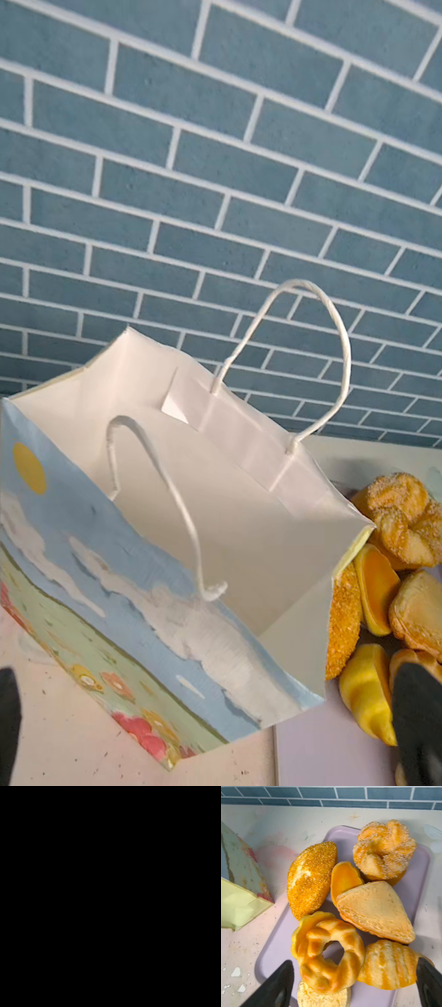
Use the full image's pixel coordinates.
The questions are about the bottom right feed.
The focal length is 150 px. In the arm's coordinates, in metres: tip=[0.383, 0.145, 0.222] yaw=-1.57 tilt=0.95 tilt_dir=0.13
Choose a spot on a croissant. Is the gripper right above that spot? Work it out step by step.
Croissant: pixel (388, 965)
Where the gripper would land: (368, 964)
Error right in the picture: about 0.031 m
Error up in the picture: about -0.001 m
Picture right, in the arm's axes = (cos(yaw), sin(yaw)) = (cos(-1.57), sin(-1.57)) = (0.001, -1.000)
Picture up, in the arm's axes = (-sin(yaw), cos(yaw)) = (1.000, 0.001)
Move = error right * picture right + error up * picture up = 0.031 * (0.001, -1.000) + (-0.001) * (1.000, 0.001) = (-0.001, -0.031) m
Goal = tip + move = (0.383, 0.145) + (-0.001, -0.031) = (0.382, 0.114) m
Length of the move = sqrt((-0.001)^2 + (-0.031)^2) = 0.031 m
Lined up (within 0.02 m)? 0.031 >= 0.02, so no
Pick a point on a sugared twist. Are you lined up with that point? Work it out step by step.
Sugared twist: pixel (385, 849)
Where the gripper would land: (368, 964)
Error right in the picture: about 0.046 m
Error up in the picture: about 0.189 m
Picture right, in the arm's axes = (cos(yaw), sin(yaw)) = (cos(-1.57), sin(-1.57)) = (0.001, -1.000)
Picture up, in the arm's axes = (-sin(yaw), cos(yaw)) = (1.000, 0.001)
Move = error right * picture right + error up * picture up = 0.046 * (0.001, -1.000) + 0.189 * (1.000, 0.001) = (0.189, -0.046) m
Goal = tip + move = (0.383, 0.145) + (0.189, -0.046) = (0.572, 0.099) m
Length of the move = sqrt(0.189^2 + (-0.046)^2) = 0.195 m
Lined up (within 0.02 m)? 0.195 >= 0.02, so no
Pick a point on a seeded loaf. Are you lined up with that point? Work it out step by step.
Seeded loaf: pixel (310, 879)
Where the gripper would land: (368, 964)
Error right in the picture: about -0.105 m
Error up in the picture: about 0.139 m
Picture right, in the arm's axes = (cos(yaw), sin(yaw)) = (cos(-1.57), sin(-1.57)) = (0.001, -1.000)
Picture up, in the arm's axes = (-sin(yaw), cos(yaw)) = (1.000, 0.001)
Move = error right * picture right + error up * picture up = -0.105 * (0.001, -1.000) + 0.139 * (1.000, 0.001) = (0.139, 0.105) m
Goal = tip + move = (0.383, 0.145) + (0.139, 0.105) = (0.522, 0.250) m
Length of the move = sqrt(0.139^2 + 0.105^2) = 0.174 m
Lined up (within 0.02 m)? 0.174 >= 0.02, so no
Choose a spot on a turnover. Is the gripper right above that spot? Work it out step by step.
Turnover: pixel (377, 912)
Where the gripper would land: (368, 964)
Error right in the picture: about 0.020 m
Error up in the picture: about 0.076 m
Picture right, in the arm's axes = (cos(yaw), sin(yaw)) = (cos(-1.57), sin(-1.57)) = (0.001, -1.000)
Picture up, in the arm's axes = (-sin(yaw), cos(yaw)) = (1.000, 0.001)
Move = error right * picture right + error up * picture up = 0.020 * (0.001, -1.000) + 0.076 * (1.000, 0.001) = (0.076, -0.020) m
Goal = tip + move = (0.383, 0.145) + (0.076, -0.020) = (0.459, 0.125) m
Length of the move = sqrt(0.076^2 + (-0.020)^2) = 0.079 m
Lined up (within 0.02 m)? 0.079 >= 0.02, so no
